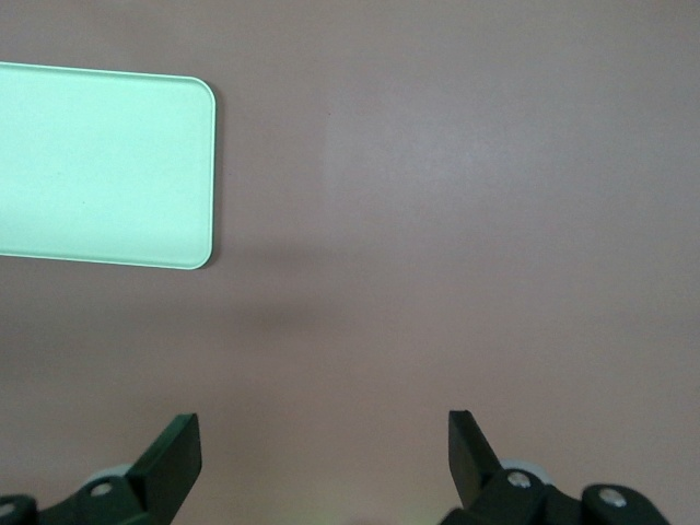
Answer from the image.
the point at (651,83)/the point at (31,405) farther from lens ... the point at (31,405)
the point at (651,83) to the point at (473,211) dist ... 288 mm
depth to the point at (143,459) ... 117 mm
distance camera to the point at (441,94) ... 571 mm
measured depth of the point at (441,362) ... 637 mm
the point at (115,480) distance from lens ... 108 mm
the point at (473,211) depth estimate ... 597 mm
